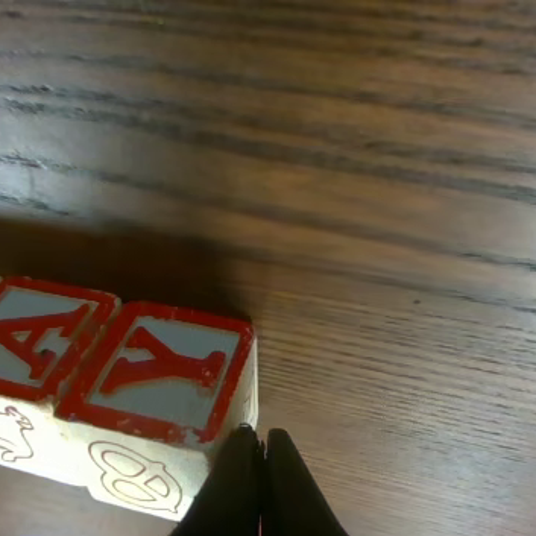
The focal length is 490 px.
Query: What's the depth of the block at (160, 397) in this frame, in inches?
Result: I'd say 3.5 inches.
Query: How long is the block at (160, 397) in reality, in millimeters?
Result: It's 45 millimeters long.
